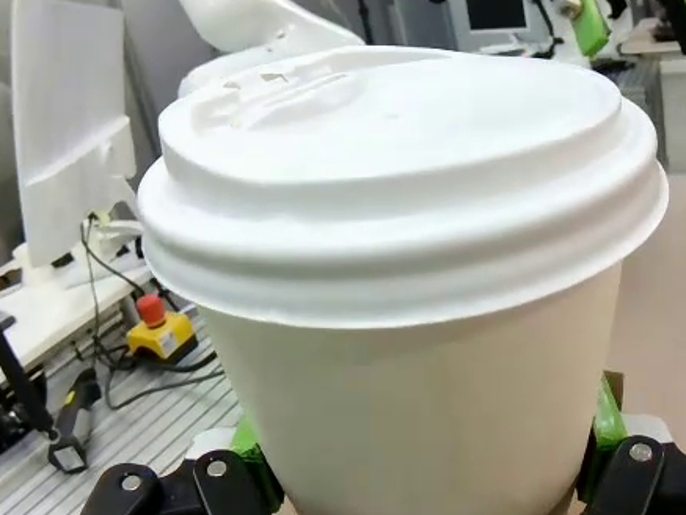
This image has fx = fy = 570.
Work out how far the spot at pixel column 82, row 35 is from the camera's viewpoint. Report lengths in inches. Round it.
35 inches
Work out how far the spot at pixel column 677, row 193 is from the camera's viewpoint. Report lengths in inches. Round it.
24 inches
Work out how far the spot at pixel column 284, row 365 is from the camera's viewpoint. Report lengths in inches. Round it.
3 inches
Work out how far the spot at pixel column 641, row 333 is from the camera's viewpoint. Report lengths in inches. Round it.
16 inches
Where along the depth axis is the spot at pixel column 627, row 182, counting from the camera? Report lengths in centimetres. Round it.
6 centimetres
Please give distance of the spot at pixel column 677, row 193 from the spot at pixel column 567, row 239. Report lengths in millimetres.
659 millimetres
